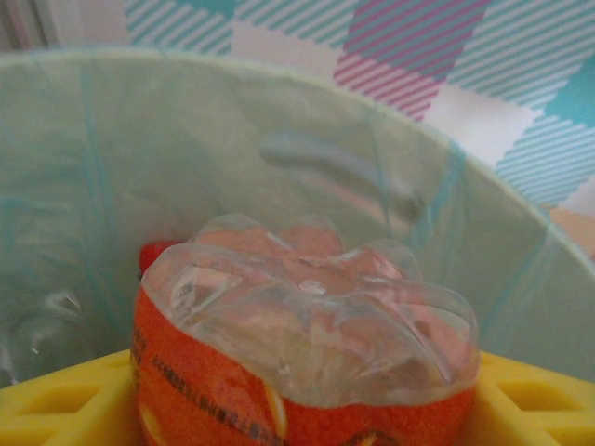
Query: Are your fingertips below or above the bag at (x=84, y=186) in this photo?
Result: below
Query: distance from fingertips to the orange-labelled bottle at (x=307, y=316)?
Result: 3.5 centimetres
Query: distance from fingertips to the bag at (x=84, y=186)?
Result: 12.8 centimetres
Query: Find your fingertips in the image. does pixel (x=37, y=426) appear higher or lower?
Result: lower
